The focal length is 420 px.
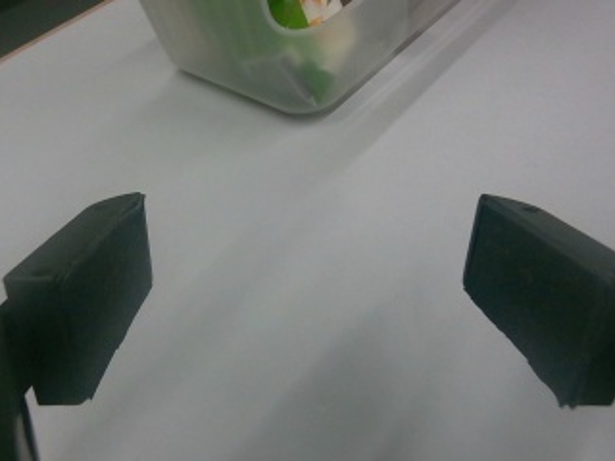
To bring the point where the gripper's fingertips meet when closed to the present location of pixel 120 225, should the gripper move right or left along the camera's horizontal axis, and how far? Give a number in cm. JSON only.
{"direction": "left", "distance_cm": 3.8}

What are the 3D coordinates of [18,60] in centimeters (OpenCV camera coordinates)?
(-23.8, -14.0, 32.6)

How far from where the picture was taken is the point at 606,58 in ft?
0.720

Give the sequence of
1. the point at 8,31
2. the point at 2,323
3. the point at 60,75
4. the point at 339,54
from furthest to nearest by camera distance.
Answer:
the point at 8,31
the point at 60,75
the point at 339,54
the point at 2,323

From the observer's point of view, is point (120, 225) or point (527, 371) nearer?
point (120, 225)

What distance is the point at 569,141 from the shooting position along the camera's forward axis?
0.187m

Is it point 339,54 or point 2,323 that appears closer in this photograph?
point 2,323

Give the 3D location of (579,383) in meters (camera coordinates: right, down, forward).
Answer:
(0.049, 0.028, 0.078)

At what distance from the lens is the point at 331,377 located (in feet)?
0.444

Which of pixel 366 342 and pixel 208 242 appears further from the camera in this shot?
pixel 208 242

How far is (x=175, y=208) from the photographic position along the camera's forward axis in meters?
0.193

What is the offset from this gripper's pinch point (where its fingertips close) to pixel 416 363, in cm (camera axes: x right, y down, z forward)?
(3.7, 4.7, 2.7)

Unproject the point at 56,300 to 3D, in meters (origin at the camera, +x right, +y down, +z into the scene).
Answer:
(-0.042, 0.012, 0.067)

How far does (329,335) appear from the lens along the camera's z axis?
14.4 cm

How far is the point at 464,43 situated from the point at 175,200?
0.187 m

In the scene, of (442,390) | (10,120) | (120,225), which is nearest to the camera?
(120,225)

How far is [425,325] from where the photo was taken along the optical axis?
143 mm

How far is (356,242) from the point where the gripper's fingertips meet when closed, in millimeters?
64

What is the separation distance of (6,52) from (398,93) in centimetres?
166.1

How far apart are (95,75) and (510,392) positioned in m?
0.310

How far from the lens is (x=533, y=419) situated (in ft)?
0.397

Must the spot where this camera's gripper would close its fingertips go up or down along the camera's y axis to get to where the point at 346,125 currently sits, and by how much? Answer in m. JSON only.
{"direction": "up", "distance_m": 0.049}

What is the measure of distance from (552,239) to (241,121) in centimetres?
17.9

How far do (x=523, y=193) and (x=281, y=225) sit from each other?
99 millimetres

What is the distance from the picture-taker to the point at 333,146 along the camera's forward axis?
0.673ft

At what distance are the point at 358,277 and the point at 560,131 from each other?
4.58 inches

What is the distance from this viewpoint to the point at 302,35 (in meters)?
0.179
